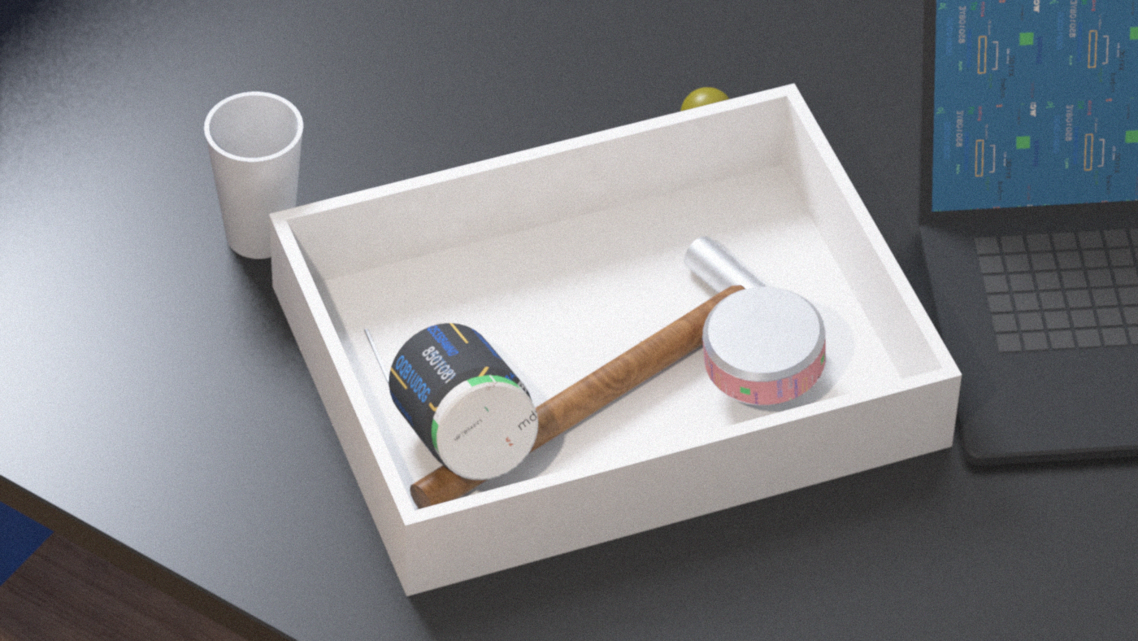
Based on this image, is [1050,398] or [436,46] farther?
[436,46]

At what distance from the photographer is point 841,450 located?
9.072 ft

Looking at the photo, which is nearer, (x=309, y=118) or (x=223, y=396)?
(x=223, y=396)

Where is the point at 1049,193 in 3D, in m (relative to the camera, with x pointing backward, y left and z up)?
(-2.934, -0.350, 0.092)

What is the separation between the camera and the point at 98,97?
9.921ft

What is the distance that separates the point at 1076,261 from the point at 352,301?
1.714ft

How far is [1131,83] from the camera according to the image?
2.903 meters

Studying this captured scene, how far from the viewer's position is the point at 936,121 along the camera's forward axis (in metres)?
2.901

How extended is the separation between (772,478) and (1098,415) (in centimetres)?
24.0

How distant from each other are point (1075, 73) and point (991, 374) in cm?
23.2

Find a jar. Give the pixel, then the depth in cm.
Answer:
[463,401], 269.0 cm

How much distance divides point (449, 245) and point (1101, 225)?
1.557ft

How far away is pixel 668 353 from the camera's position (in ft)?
9.286

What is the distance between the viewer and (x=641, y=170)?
115.52 inches

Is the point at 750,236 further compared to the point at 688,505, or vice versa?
the point at 750,236

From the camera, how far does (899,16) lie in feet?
10.169

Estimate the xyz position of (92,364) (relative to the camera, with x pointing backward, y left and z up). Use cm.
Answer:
(-284.4, 33.6, -3.1)

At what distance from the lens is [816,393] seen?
283.4 centimetres
